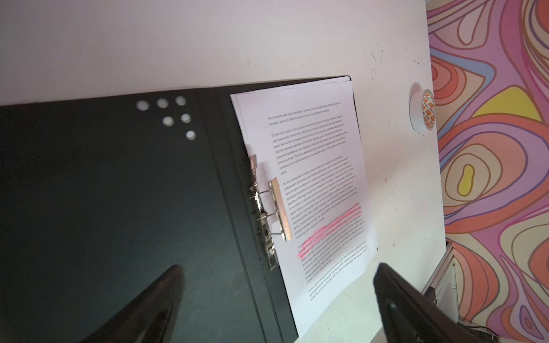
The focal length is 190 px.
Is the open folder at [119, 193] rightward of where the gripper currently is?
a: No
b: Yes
a
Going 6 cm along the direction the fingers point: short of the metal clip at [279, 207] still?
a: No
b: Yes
b
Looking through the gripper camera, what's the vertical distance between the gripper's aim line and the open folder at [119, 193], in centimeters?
0.3 cm up
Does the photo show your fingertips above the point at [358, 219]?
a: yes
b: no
b
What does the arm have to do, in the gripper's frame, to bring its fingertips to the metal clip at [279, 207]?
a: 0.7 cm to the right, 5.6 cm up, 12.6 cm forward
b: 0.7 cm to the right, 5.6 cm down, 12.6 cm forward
b
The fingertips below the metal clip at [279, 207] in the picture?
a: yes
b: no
a
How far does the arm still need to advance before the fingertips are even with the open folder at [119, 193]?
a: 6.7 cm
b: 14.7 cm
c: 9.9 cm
a
